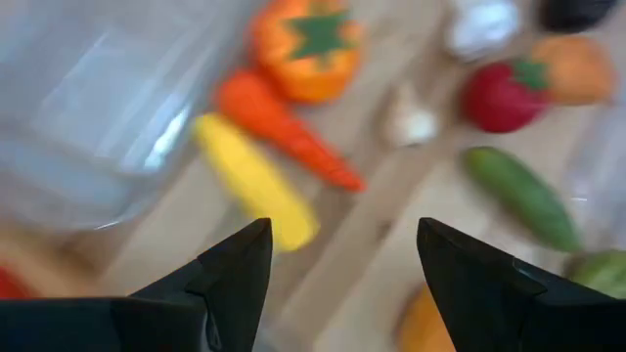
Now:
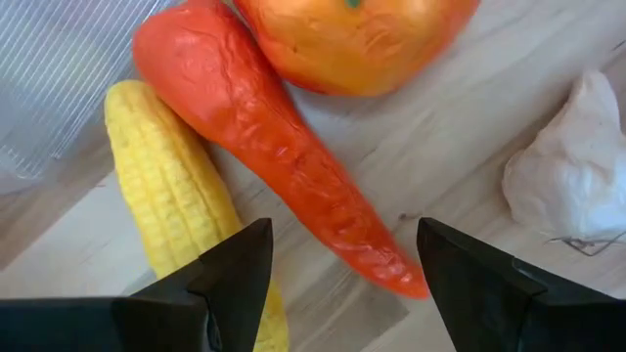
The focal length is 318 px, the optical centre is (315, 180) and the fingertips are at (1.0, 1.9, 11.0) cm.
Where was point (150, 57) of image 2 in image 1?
[227, 100]
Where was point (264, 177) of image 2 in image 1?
[285, 149]
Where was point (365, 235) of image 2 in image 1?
[333, 164]
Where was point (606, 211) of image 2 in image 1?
[416, 129]
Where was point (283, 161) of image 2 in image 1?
[294, 139]
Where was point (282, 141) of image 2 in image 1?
[292, 131]
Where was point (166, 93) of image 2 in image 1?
[236, 117]
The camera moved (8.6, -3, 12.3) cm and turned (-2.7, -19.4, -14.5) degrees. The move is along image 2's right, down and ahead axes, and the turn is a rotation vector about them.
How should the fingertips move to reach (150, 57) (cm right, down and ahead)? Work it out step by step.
Match in image 1: (227, 100)
Lens distortion: small
Without the rotation = (227, 100) rotated by (2.7, 19.4, 14.5) degrees = (360, 80)
Shift in x = 360 − 150 = 210 px
Pixels from centre = 360 − 315 = 45 px
Depth = (focal length × move right − pixels from centre × move ahead) ÷ shift = (318 × 8.6 − 45 × 12.3) ÷ 210 = (2734.8 − 553.5) ÷ 210 = 2181.3 ÷ 210 = 10.4 cm
Right of the camera = (x − centre x) × depth ÷ focal length = (150 − 315) × 10.4 ÷ 318 = -5.4 cm
Down from the camera = (y − centre y) × depth ÷ focal length = (57 − 180) × 10.4 ÷ 318 = -4.0 cm
From the fingertips = (right, down, depth) − fingertips = (-5.4, -4.0, 10.4) − (1.0, 1.9, 11.0) = (-6.4, -5.9, -0.6) cm
Is that point where the fingertips would close? no
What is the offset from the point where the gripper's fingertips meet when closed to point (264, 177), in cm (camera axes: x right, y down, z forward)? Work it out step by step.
Match in image 1: (285, 149)
Lens distortion: small
Without the rotation = (285, 149) rotated by (2.7, 19.4, 14.5) degrees = (405, 140)
Shift in x = 405 − 264 = 141 px
Pixels from centre = 405 − 315 = 90 px
Depth = (focal length × move right − pixels from centre × move ahead) ÷ shift = (318 × 8.6 − 90 × 12.3) ÷ 141 = (2734.8 − 1107) ÷ 141 = 1627.8 ÷ 141 = 11.5 cm
Right of the camera = (x − centre x) × depth ÷ focal length = (264 − 315) × 11.5 ÷ 318 = -1.8 cm
Down from the camera = (y − centre y) × depth ÷ focal length = (177 − 180) × 11.5 ÷ 318 = -0.1 cm
From the fingertips = (right, down, depth) − fingertips = (-1.8, -0.1, 11.5) − (1.0, 1.9, 11.0) = (-2.8, -2.0, 0.5) cm
Is that point where the fingertips would close? maybe
